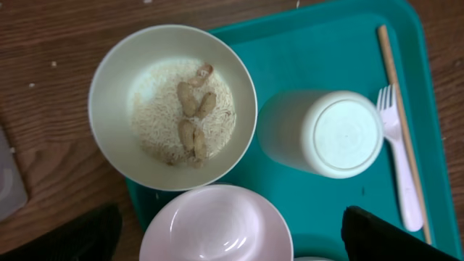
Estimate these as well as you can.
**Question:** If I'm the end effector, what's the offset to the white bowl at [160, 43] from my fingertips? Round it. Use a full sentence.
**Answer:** The TCP reaches the white bowl at [160, 43] after a tool-frame translation of 0.06 m to the left, 0.05 m up and 0.12 m forward.

